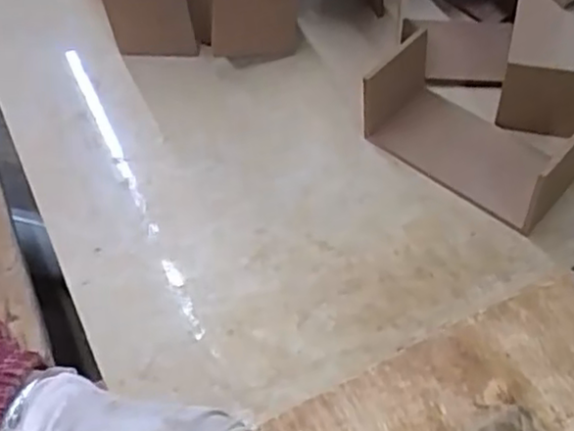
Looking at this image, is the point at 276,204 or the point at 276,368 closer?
the point at 276,368

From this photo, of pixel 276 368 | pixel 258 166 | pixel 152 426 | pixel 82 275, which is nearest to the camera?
pixel 152 426

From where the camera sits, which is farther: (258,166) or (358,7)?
(358,7)

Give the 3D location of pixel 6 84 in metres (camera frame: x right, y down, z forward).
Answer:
(-0.211, -0.098, 0.528)

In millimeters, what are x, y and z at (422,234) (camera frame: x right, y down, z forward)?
(83, 12, 425)

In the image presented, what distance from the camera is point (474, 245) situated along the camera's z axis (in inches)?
16.44

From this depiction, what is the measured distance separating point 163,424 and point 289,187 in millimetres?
220

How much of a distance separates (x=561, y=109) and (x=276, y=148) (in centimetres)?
18.8

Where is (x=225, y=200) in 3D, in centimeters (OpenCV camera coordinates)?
(-4.0, -1.0, 45.1)

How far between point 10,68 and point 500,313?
40.5 cm

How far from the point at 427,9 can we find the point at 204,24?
0.18 m

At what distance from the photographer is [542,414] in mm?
344

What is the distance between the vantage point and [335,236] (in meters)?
0.43

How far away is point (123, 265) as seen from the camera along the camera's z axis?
0.43 metres

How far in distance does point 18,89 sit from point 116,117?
3.43 inches

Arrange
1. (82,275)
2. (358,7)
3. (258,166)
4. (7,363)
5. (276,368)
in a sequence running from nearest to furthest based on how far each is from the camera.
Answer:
1. (7,363)
2. (276,368)
3. (82,275)
4. (258,166)
5. (358,7)

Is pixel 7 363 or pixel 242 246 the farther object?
pixel 242 246

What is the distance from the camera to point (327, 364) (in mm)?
380

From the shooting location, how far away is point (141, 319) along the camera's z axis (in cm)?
40.3

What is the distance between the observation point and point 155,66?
53.1 centimetres

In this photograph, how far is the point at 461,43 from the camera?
1.713ft

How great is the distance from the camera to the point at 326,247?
42.3cm
